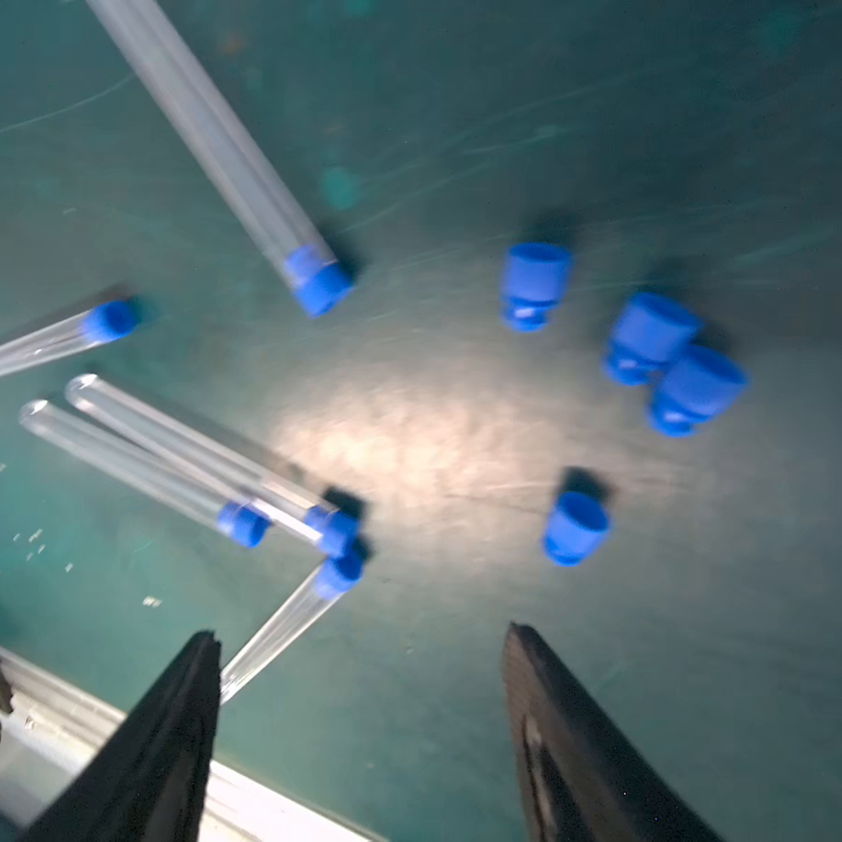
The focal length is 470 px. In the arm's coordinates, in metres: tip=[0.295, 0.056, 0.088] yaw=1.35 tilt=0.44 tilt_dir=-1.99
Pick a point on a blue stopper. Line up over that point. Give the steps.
Blue stopper: pixel (653, 331)
Where the gripper would land: (456, 463)
Offset right in the picture: about 0.048 m
Offset up in the picture: about 0.053 m
Picture right, in the arm's axes = (cos(yaw), sin(yaw)) = (cos(1.35), sin(1.35)) = (0.219, 0.976)
Picture up, in the arm's axes = (-sin(yaw), cos(yaw)) = (-0.976, 0.219)
Move = offset right * picture right + offset up * picture up = 0.048 * (0.219, 0.976) + 0.053 * (-0.976, 0.219) = (-0.041, 0.058) m
Target = tip + move = (0.295, 0.056) + (-0.041, 0.058) = (0.254, 0.114) m
Length of the move = sqrt((-0.041)^2 + 0.058^2) = 0.071 m
Lined up before moving (within 0.02 m)? 0.071 >= 0.02, so no
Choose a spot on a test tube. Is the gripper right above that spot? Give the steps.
Test tube: pixel (157, 54)
Where the gripper would land: (456, 463)
Offset right in the picture: about -0.112 m
Offset up in the picture: about 0.123 m
Picture right, in the arm's axes = (cos(yaw), sin(yaw)) = (cos(1.35), sin(1.35)) = (0.219, 0.976)
Picture up, in the arm's axes = (-sin(yaw), cos(yaw)) = (-0.976, 0.219)
Move = offset right * picture right + offset up * picture up = -0.112 * (0.219, 0.976) + 0.123 * (-0.976, 0.219) = (-0.145, -0.082) m
Target = tip + move = (0.295, 0.056) + (-0.145, -0.082) = (0.150, -0.026) m
Length of the move = sqrt((-0.145)^2 + (-0.082)^2) = 0.167 m
Lined up (within 0.02 m)? 0.167 >= 0.02, so no
